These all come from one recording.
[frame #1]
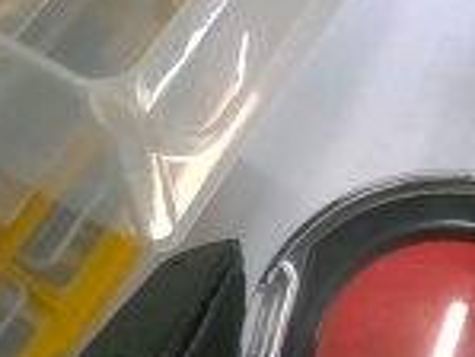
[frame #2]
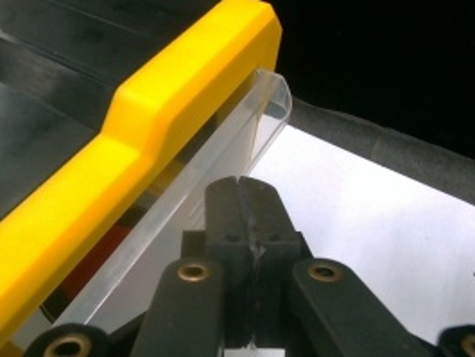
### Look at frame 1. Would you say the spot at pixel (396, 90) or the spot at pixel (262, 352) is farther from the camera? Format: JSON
{"estimate": "spot at pixel (396, 90)"}

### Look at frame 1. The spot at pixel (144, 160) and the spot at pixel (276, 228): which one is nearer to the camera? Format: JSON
{"estimate": "spot at pixel (144, 160)"}

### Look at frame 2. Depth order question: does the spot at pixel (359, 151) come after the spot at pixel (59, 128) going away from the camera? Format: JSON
{"estimate": true}

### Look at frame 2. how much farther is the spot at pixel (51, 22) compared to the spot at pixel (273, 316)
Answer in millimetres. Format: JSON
{"estimate_mm": 26}

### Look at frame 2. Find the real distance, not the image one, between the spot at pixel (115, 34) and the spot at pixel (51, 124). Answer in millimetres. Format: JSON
{"estimate_mm": 32}

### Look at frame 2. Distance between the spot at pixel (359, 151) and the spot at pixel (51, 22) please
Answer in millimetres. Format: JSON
{"estimate_mm": 1557}

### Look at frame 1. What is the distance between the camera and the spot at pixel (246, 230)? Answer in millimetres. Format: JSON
{"estimate_mm": 411}

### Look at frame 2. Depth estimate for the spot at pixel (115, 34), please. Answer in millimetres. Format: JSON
{"estimate_mm": 106}

